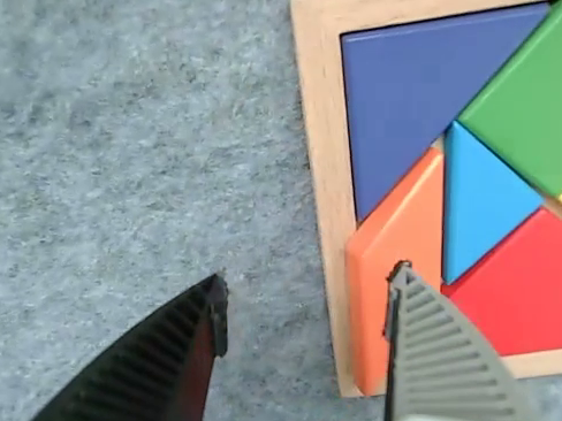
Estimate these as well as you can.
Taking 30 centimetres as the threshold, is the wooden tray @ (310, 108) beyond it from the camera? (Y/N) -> N
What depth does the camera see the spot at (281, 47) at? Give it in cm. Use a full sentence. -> Seen from the camera, the spot at (281, 47) lies at a depth of 13 centimetres.
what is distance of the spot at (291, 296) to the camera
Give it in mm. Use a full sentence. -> The z-distance from the camera to the spot at (291, 296) is 160 millimetres.
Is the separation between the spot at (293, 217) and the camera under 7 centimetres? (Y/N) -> N
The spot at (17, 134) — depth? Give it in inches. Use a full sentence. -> The z-distance from the camera to the spot at (17, 134) is 5 inches.
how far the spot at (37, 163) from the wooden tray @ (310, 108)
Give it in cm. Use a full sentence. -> Between the spot at (37, 163) and the wooden tray @ (310, 108), the distance is 8 centimetres.
